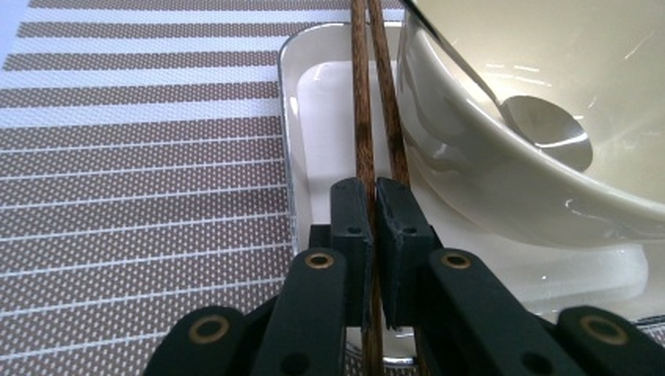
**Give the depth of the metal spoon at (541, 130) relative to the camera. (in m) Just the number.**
0.148

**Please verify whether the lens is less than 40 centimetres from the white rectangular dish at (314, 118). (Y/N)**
Y

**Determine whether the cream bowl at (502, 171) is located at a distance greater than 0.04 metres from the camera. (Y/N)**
Y

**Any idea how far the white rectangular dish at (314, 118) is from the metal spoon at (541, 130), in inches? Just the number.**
4.0

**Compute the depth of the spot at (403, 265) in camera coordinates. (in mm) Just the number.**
77

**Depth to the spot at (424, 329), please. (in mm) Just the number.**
76

